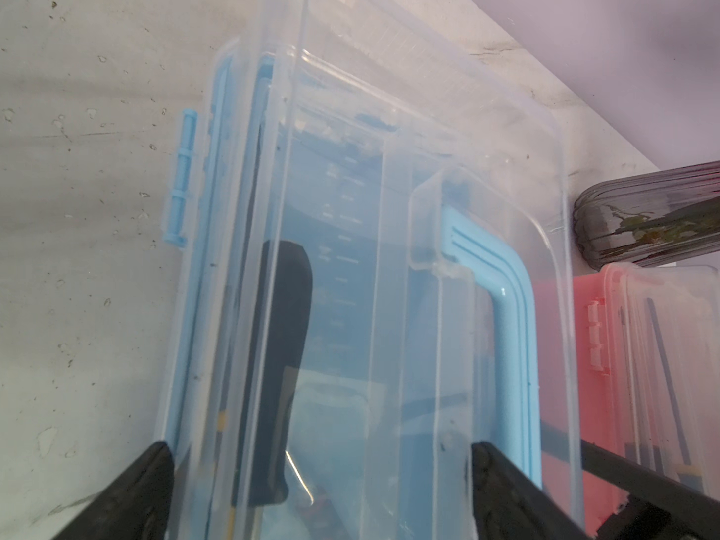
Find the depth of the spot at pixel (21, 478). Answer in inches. The camera is 5.0 in from the spot at pixel (21, 478).
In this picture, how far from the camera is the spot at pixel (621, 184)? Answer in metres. Roughly 0.407 m from the viewpoint.
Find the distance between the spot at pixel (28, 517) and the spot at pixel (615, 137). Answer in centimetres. 71.5 cm
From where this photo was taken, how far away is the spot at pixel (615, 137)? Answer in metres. Roughly 0.535 m.
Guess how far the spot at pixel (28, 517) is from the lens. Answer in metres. That's 0.126 m.
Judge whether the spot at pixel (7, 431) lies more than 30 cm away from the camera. nope
